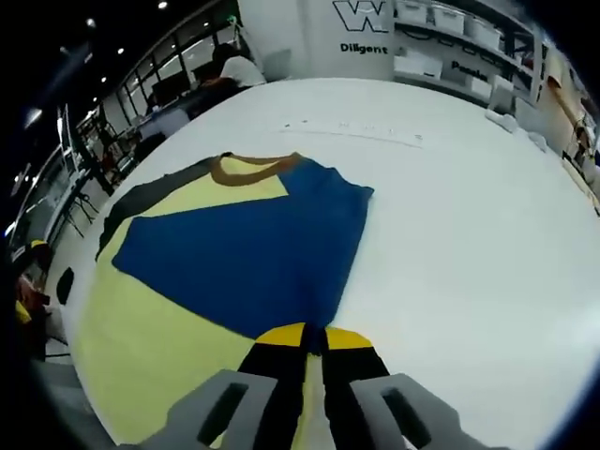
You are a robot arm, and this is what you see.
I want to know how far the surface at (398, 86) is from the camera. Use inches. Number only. 20.6
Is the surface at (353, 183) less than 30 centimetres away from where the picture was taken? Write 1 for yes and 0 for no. 1
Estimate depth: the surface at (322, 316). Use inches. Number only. 4.6
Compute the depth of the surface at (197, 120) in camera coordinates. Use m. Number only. 0.520
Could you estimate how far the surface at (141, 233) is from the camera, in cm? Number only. 19.4
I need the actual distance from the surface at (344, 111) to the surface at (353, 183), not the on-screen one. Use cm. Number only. 24.8
